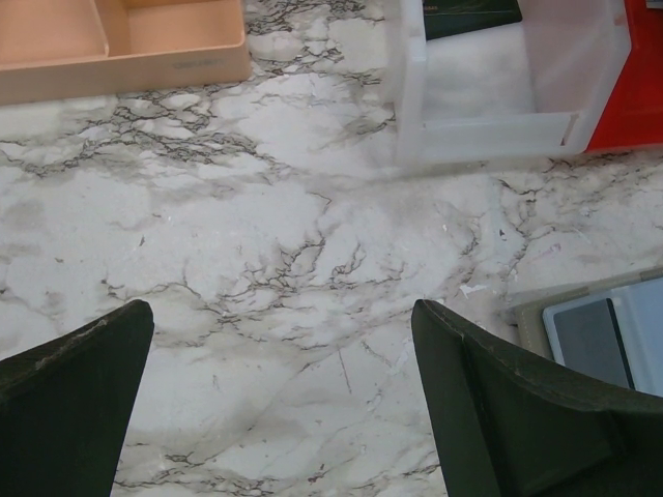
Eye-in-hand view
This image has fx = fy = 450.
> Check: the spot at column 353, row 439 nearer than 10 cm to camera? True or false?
False
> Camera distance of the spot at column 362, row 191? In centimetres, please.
31 cm
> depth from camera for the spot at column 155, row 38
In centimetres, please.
30 cm
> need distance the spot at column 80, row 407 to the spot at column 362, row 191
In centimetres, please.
24 cm
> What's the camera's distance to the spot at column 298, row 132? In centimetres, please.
31 cm
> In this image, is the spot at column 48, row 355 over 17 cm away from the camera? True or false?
False
